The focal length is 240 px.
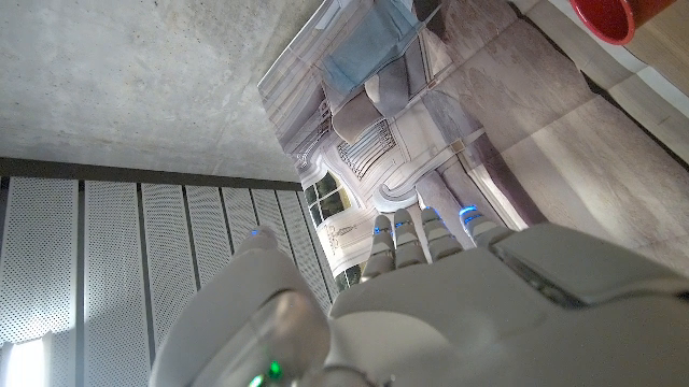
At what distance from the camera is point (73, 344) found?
871 mm

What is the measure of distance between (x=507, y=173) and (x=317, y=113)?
723mm

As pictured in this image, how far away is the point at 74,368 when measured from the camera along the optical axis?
0.84m

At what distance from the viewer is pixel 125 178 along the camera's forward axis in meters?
1.24

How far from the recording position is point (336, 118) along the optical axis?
0.85 metres

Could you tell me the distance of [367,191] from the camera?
2.546 feet

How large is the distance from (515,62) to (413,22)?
34.4cm

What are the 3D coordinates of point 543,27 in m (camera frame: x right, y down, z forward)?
(0.393, -0.326, 0.475)

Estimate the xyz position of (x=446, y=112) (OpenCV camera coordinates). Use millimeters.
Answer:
(240, -205, 571)

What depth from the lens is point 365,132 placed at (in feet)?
2.41

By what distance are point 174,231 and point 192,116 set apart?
1.846 ft

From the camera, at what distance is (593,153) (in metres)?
0.39

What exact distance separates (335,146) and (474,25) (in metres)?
0.47

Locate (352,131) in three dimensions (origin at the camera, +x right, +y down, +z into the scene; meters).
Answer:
(0.022, -0.220, 0.771)

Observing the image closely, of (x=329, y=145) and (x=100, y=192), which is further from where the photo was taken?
(x=100, y=192)

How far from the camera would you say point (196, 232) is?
4.405 feet

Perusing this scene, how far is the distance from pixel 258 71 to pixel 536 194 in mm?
1138

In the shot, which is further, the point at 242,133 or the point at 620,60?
the point at 242,133

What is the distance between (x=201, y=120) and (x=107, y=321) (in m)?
0.89

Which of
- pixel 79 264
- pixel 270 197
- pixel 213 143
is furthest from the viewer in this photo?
pixel 270 197

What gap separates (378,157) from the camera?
681mm

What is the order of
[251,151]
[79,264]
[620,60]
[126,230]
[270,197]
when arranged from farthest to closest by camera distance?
[270,197] > [251,151] > [126,230] > [79,264] > [620,60]

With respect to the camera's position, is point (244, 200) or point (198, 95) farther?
point (244, 200)
